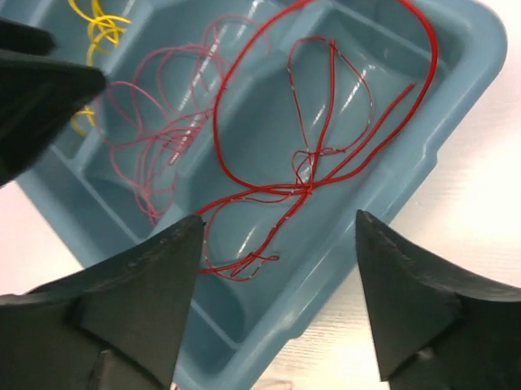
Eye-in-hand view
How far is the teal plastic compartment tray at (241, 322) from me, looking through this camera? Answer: 27.5 cm.
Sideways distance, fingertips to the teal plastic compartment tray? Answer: 3.3 cm left.
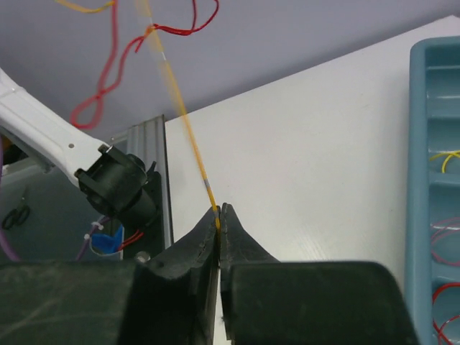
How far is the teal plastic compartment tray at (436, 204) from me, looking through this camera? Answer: 36.3 cm.
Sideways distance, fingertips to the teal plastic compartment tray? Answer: 27.1 cm right.
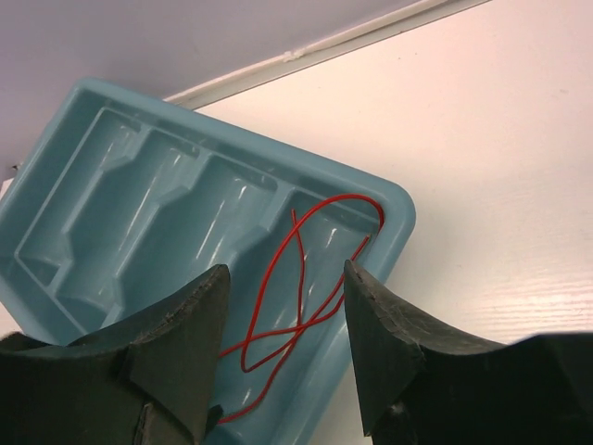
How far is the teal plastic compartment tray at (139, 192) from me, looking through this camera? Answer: 48.2 cm.
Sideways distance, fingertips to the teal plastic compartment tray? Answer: 20.3 cm left.
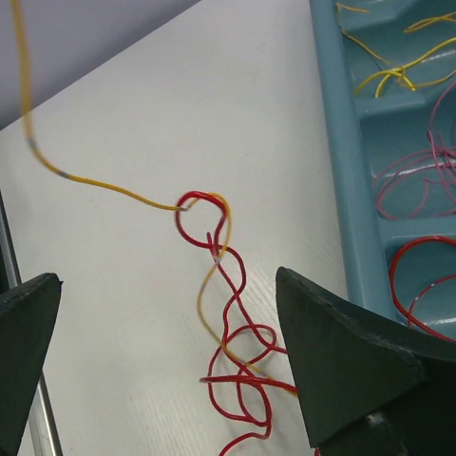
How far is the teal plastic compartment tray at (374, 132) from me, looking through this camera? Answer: 30.8 cm.
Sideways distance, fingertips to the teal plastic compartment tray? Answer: 16.8 cm right.
